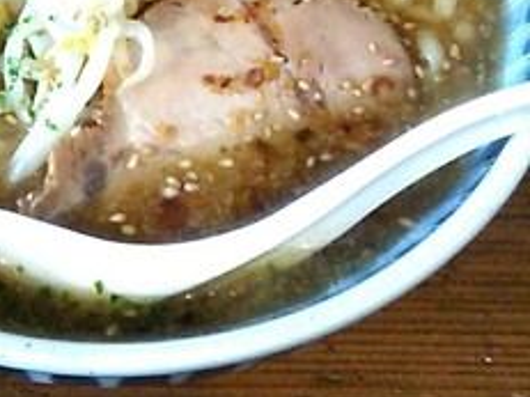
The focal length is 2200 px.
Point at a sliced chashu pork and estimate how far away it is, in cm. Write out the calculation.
Position in the image: (235, 90)
Opposite edges: (33, 200), (386, 21)
Apparent size = √((386 - 33)² + (200 - 21)²) = 396 px
Real size ≈ 9.0 cm
Depth = focal length × real size / apparent size = 2200 × 9.0 / 396 = 50.0 cm
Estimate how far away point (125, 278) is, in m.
0.467
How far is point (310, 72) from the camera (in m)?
0.504
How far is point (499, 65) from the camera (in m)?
0.508
